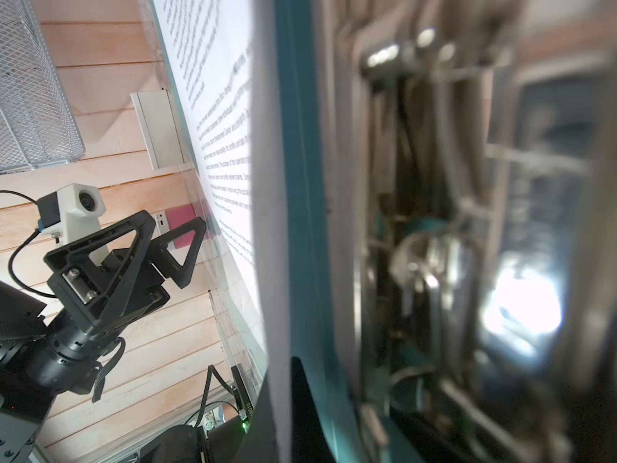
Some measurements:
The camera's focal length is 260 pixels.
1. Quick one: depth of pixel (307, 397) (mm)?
75 millimeters
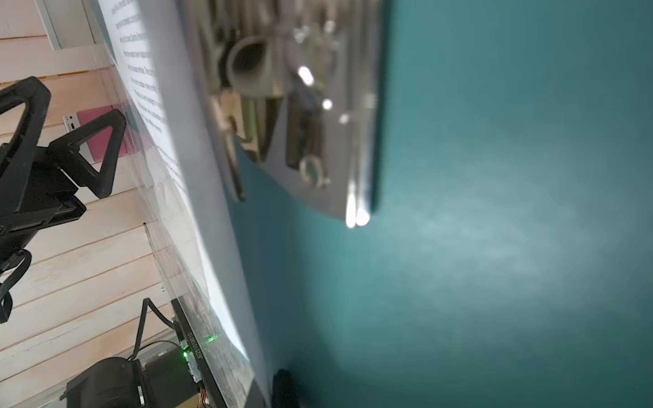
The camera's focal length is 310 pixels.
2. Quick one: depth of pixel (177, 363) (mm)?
337 millimeters
